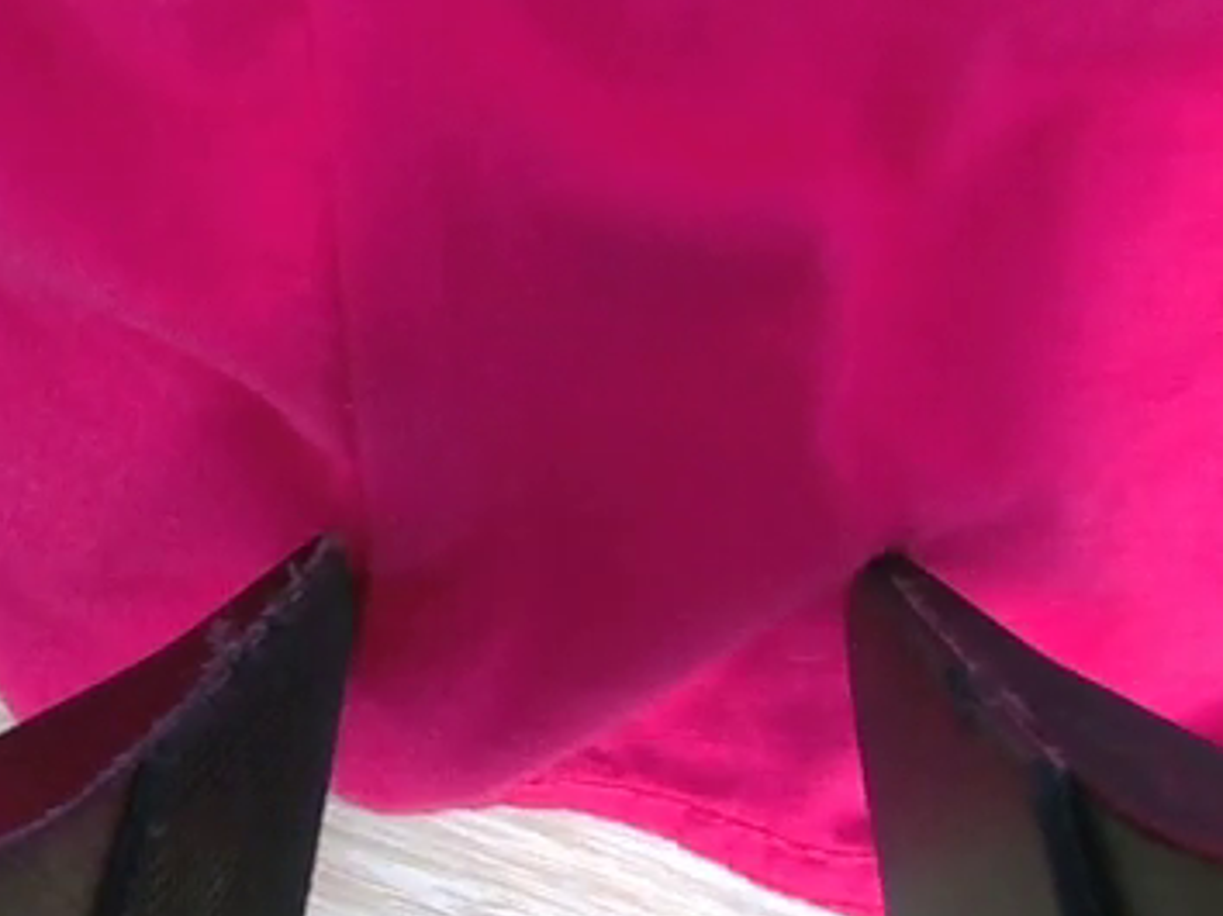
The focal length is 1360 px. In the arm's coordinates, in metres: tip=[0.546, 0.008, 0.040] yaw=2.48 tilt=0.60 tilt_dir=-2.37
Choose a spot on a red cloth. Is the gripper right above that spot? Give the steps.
Red cloth: at (623, 98)
Where the gripper would land: (606, 574)
Error right in the image ≈ 0.001 m
Error up in the image ≈ 0.052 m
Image right, in the arm's axes = (cos(yaw), sin(yaw)) = (cos(2.48), sin(2.48)) = (-0.789, 0.614)
Image up, in the arm's axes = (-sin(yaw), cos(yaw)) = (-0.614, -0.789)
Move = error right × image right + error up × image up = 0.001 × (-0.789, 0.614) + 0.052 × (-0.614, -0.789) = (-0.033, -0.040) m
Target = tip + move = (0.546, 0.008) + (-0.033, -0.040) = (0.513, -0.032) m
Distance to move = √((-0.033)² + (-0.040)²) = 0.052 m
Lined up (within 0.02 m)? 0.052 ≥ 0.02, so no
